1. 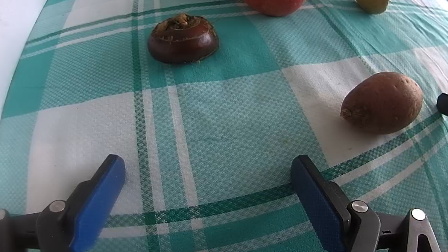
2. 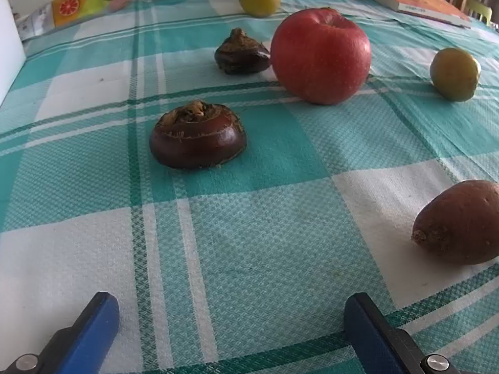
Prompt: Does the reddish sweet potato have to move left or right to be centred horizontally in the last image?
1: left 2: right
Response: 1

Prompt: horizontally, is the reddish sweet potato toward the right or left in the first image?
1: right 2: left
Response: 1

